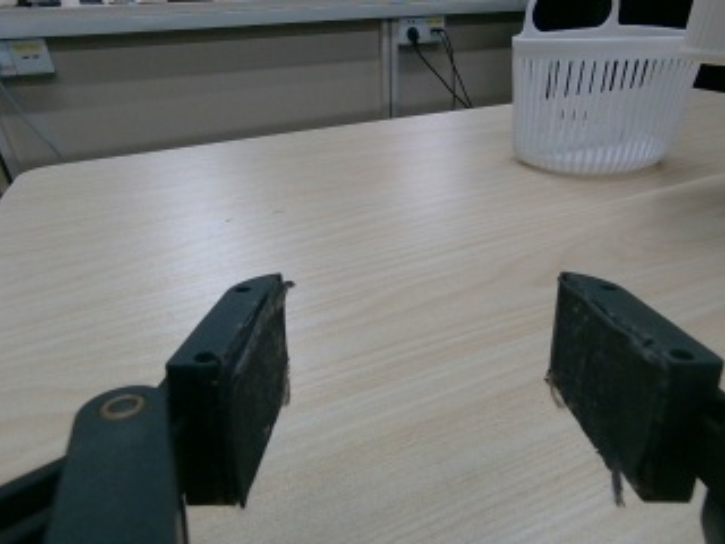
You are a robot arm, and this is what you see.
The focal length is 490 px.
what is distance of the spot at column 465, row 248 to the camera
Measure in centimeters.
29.3
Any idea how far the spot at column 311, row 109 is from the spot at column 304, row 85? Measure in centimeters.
8.2
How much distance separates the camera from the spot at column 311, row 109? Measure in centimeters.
165.5
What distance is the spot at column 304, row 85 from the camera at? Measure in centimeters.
161.1
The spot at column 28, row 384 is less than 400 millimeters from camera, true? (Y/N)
Y
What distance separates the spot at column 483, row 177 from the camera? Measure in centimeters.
39.5
